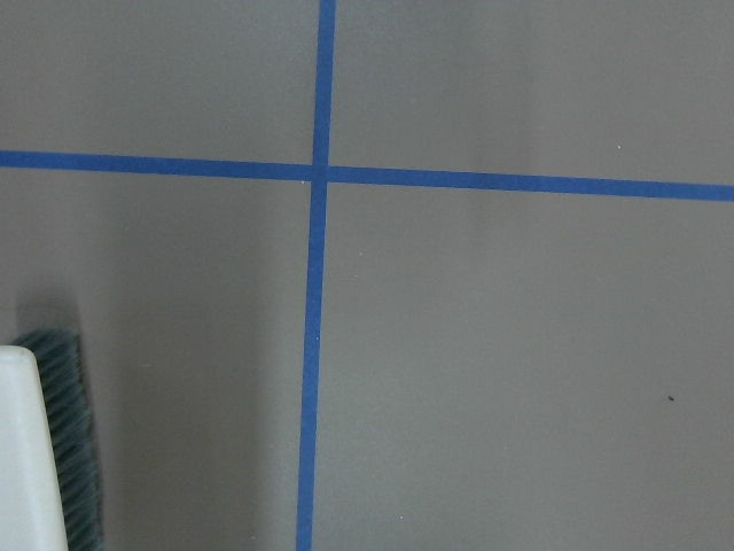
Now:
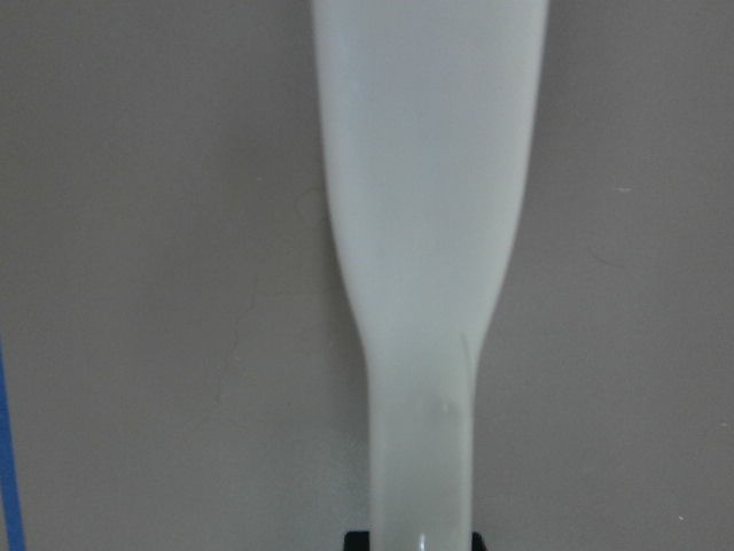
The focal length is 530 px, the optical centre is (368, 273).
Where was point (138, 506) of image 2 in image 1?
out of view
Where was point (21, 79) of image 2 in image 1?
out of view
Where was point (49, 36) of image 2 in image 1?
out of view
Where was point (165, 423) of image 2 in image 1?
out of view
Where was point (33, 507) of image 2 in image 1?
out of view
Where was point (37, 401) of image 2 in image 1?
out of view
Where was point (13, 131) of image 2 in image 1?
out of view
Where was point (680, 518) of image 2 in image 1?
out of view
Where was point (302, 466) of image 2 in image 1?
out of view
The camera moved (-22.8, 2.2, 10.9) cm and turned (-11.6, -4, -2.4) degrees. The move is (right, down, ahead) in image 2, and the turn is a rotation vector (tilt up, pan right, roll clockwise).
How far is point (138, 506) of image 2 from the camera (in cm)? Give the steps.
In image 1: out of view, so can't triangulate
Depth by eye ≈ 29.2 cm
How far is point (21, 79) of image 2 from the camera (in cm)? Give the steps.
In image 1: out of view, so can't triangulate
Depth by eye ≈ 23.6 cm
